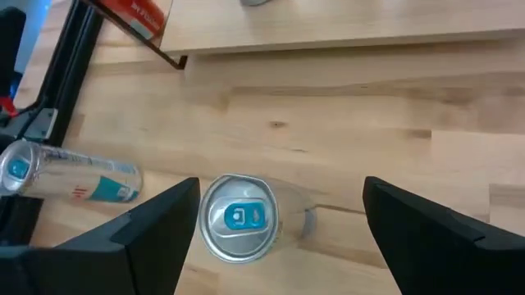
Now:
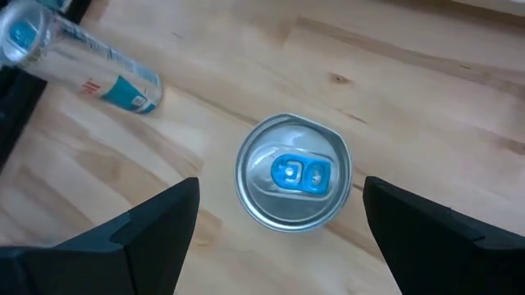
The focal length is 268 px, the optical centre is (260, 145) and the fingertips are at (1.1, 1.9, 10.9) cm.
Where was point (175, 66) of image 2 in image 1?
[148, 154]
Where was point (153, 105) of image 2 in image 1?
[136, 191]
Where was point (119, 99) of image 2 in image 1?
[105, 195]
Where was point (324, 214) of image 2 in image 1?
[267, 241]
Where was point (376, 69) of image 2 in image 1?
[301, 108]
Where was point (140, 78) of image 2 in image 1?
[120, 172]
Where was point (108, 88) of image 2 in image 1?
[94, 188]
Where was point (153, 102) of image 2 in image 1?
[136, 188]
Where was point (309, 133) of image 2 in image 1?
[245, 184]
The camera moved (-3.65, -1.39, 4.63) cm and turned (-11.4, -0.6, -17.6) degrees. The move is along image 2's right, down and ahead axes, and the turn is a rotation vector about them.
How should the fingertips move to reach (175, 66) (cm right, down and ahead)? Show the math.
Same point in image 1: (148, 154)
Lens distortion: small
Corrected for the turn = (148, 154) rotated by (11.4, 0.6, 17.6) degrees = (159, 66)
Parallax in x = 159 - 175 = -16 px
Pixels from centre = 159 - 260 = -101 px
Depth = (focal length · move right - pixels from centre · move ahead) / parallax = (268 · (-3.65) - (-101) · 4.63) / (-16) = (-978.2 - (-467.63)) / (-16) = -510.57 / (-16) = 31.9 cm
Right of the camera = (x - centre x) · depth / focal length = (175 - 260) · 31.9 / 268 = -10.1 cm
Down from the camera = (y - centre y) · depth / focal length = (66 - 145) · 31.9 / 268 = -9.4 cm
Offset = (right, down, depth) - fingertips = (-10.1, -9.4, 31.9) - (1.1, 1.9, 10.9) = (-11.2, -11.3, 21.0) cm
If I closed now, would that point be between the fingertips? no
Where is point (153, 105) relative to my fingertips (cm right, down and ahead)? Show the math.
Same point in image 1: (136, 191)
Lens distortion: small
Corrected for the turn = (136, 191) rotated by (11.4, 0.6, 17.6) degrees = (139, 99)
Parallax in x = 139 - 153 = -14 px
Pixels from centre = 139 - 260 = -121 px
Depth = (focal length · move right - pixels from centre · move ahead) / parallax = (268 · (-3.65) - (-121) · 4.63) / (-14) = (-978.2 - (-560.23)) / (-14) = -417.97 / (-14) = 29.9 cm
Right of the camera ≈ -12.0 cm
Down from the camera ≈ -4.6 cm
Offset = (right, down, depth) - fingertips = (-12.0, -4.6, 29.9) - (1.1, 1.9, 10.9) = (-13.1, -6.5, 19.0) cm
If I closed now, would that point be between the fingertips? no
